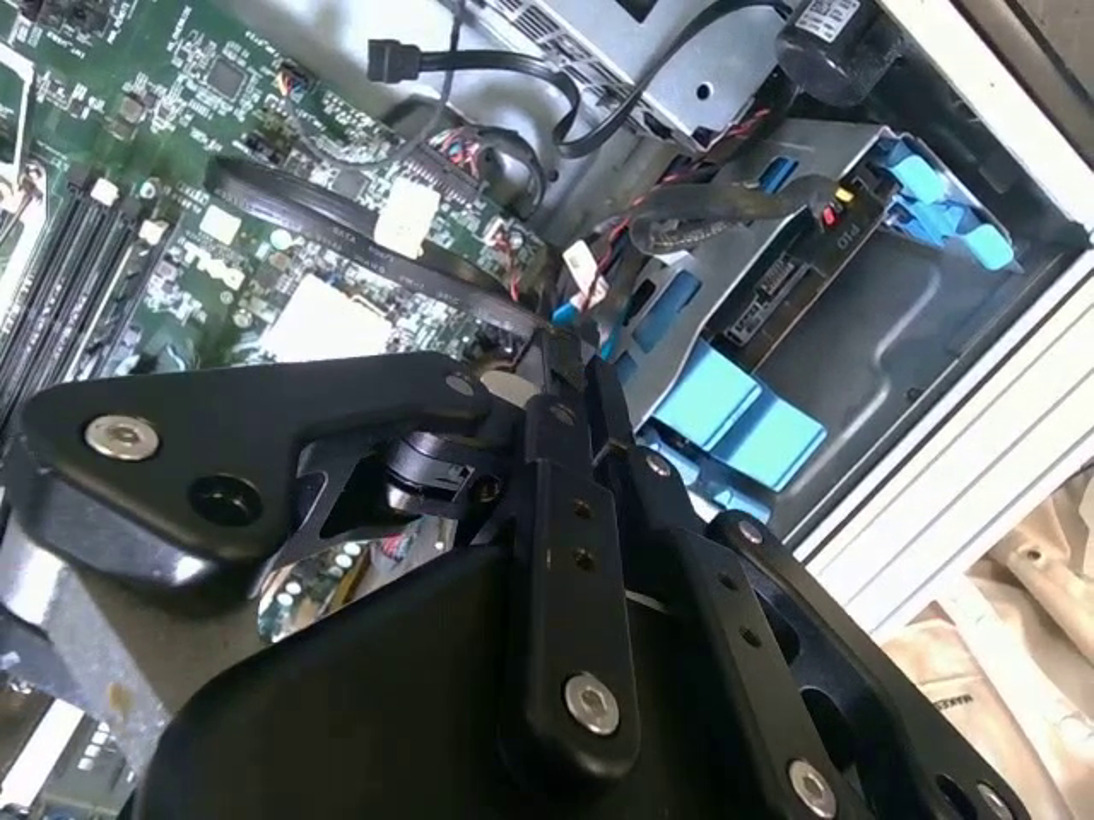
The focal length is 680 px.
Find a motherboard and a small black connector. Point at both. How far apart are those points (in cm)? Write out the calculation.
Motherboard: pixel (134, 274), depth ≈ 27.5 cm
Small black connector: pixel (394, 60), depth ≈ 24.3 cm
Difference in the image plane ≈ 13.4 cm
Depth difference = 27.5 - 24.3 = 3.2 cm
Straight-line distance = sqrt(difference in the image plane^2 + depth difference^2) = sqrt(13.4^2 + 3.2^2) = 13.8 cm
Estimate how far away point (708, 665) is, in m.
0.08
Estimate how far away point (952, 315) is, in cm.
21.6
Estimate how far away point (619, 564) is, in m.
0.09
